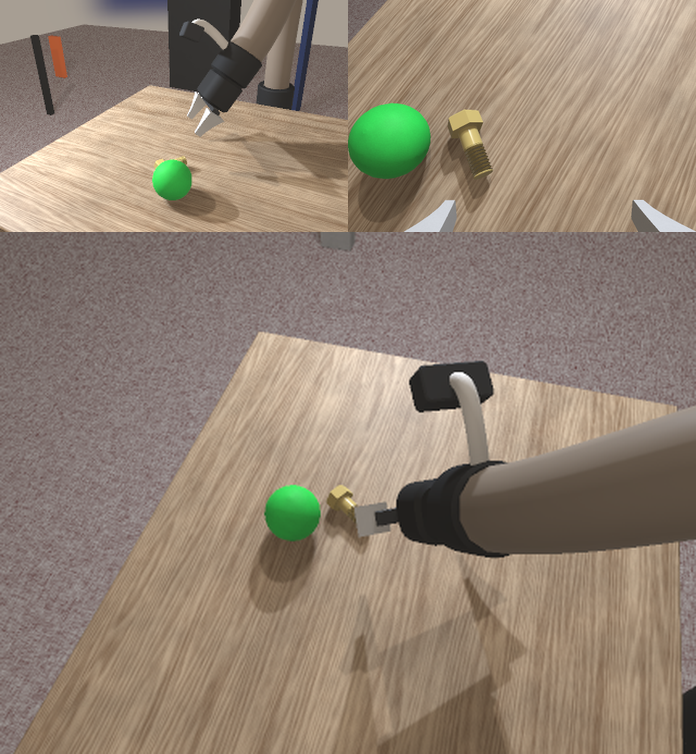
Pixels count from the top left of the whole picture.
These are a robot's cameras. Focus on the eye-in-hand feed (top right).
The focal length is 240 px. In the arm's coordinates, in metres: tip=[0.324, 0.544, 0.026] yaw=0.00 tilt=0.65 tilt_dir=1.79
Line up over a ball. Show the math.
Ball: at (389, 140)
Going straight down, the gripper lands at: (549, 204)
Offset right in the image: about -0.101 m
Offset up in the image: about 0.040 m
Image right, in the arm's axes = (cos(yaw), sin(yaw)) = (cos(0.00), sin(0.00)) = (1.000, 0.000)
Image up, in the arm's axes = (-sin(yaw), cos(yaw)) = (0.000, 1.000)
Move = offset right * image right + offset up * image up = -0.101 * (1.000, 0.000) + 0.040 * (0.000, 1.000) = (-0.101, 0.040) m
New position = tip + move = (0.324, 0.544) + (-0.101, 0.040) = (0.223, 0.584) m
Length of the move = sqrt((-0.101)^2 + 0.040^2) = 0.109 m
Lined up to begin with (within 0.02 m)? 0.109 >= 0.02, so no
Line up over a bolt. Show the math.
Bolt: at (471, 140)
Going straight down, the gripper lands at: (549, 204)
Offset right in the image: about -0.055 m
Offset up in the image: about 0.044 m
Image right, in the arm's axes = (cos(yaw), sin(yaw)) = (cos(0.00), sin(0.00)) = (1.000, 0.000)
Image up, in the arm's axes = (-sin(yaw), cos(yaw)) = (0.000, 1.000)
Move = offset right * image right + offset up * image up = -0.055 * (1.000, 0.000) + 0.044 * (0.000, 1.000) = (-0.055, 0.044) m
New position = tip + move = (0.324, 0.544) + (-0.055, 0.044) = (0.269, 0.588) m
Length of the move = sqrt((-0.055)^2 + 0.044^2) = 0.070 m
Lined up to begin with (within 0.02 m)? 0.070 >= 0.02, so no
